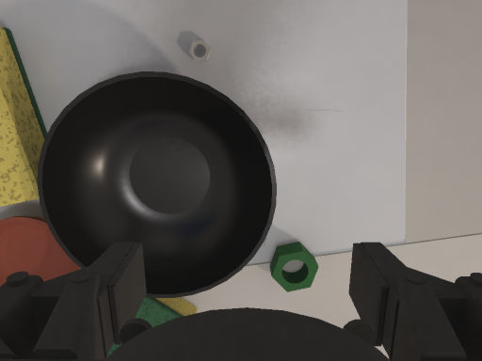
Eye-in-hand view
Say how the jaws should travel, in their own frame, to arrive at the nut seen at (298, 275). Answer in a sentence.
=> In the end effector's own frame, reaching the nut seen at (298, 275) takes a move of 4.2 centimetres right, 9.9 centimetres down and 15.9 centimetres forward.
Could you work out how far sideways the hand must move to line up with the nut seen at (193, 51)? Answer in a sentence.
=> To line the gripper up with the nut seen at (193, 51), it needs to move 3.7 centimetres left.
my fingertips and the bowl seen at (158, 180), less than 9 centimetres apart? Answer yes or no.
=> no
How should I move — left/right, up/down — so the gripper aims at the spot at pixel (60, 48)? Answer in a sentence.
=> Before approaching the spot at pixel (60, 48), the arm must first move 12.8 centimetres left and 7.3 centimetres up.
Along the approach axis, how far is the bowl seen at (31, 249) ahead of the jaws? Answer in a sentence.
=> The fingertips would draw level with the bowl seen at (31, 249) after a forward move of 15.5 centimetres.
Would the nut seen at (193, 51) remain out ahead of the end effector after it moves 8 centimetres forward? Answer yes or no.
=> yes
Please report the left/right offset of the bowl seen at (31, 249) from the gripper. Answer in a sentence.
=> Measured left/right from the fingertips, the bowl seen at (31, 249) sits 16.7 centimetres left.
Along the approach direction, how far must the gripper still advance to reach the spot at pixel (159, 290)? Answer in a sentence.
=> The forward distance from the fingertips along the approach axis to the spot at pixel (159, 290) is 12.1 centimetres.
